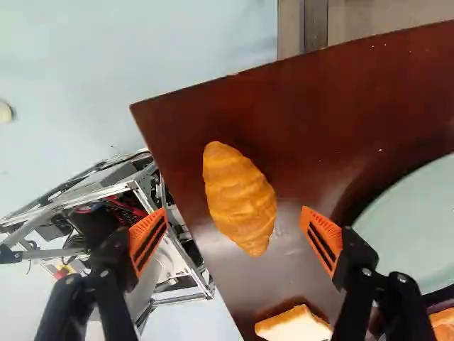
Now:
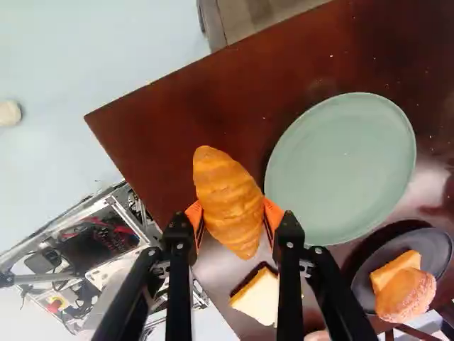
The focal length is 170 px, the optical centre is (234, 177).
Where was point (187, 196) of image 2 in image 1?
hidden
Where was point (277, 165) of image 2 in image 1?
[372, 211]
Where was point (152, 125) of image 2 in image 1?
[222, 133]
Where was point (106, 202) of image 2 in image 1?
[127, 186]
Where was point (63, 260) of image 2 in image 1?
[75, 229]
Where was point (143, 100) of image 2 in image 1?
[219, 96]
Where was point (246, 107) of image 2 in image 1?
[361, 130]
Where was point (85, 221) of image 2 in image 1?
[102, 199]
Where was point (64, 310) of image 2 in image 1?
hidden
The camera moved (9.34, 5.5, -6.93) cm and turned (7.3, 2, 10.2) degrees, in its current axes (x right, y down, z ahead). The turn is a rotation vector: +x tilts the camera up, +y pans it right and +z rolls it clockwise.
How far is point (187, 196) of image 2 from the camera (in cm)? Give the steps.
In image 1: hidden, so can't triangulate
Depth by eye ≈ 28.0 cm
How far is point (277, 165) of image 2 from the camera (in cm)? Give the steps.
In image 1: (372, 211)
Lens distortion: small
With the camera's turn undone = (372, 211) rotated by (-7.3, -2, -10.2) degrees = (371, 208)
Disparity in x = 371 - 277 = 94 px
Pixels from centre = 371 - 234 = 137 px
Depth = (focal length · move right - pixels from centre · move ahead) / disparity = (170 · 9.34 - 137 · (-6.93)) / 94 = (1587.8 - (-949.41)) / 94 = 2537.21 / 94 = 27.0 cm
